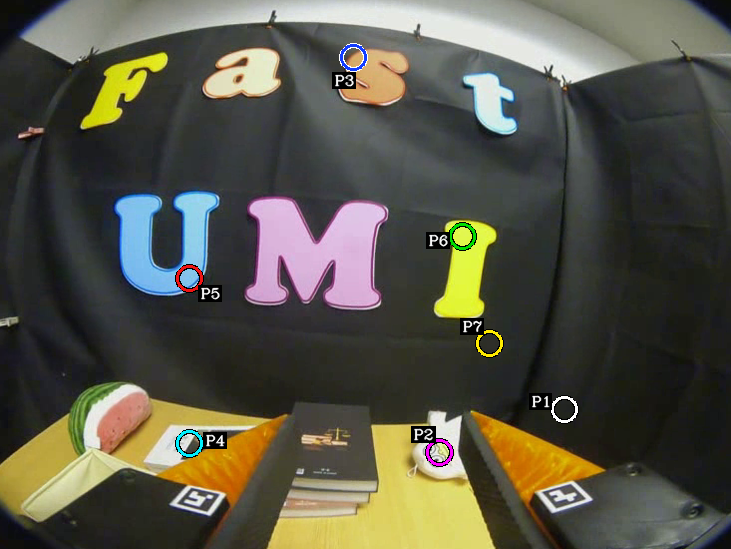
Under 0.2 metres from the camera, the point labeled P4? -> nope
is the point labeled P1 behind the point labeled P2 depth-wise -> yep
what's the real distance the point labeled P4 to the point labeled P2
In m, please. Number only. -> 0.508
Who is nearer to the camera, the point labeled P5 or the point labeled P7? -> point labeled P5
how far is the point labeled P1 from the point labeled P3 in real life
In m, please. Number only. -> 1.470
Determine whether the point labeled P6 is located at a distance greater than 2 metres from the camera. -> nope
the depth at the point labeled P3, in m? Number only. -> 0.787
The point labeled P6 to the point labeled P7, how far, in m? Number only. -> 0.393
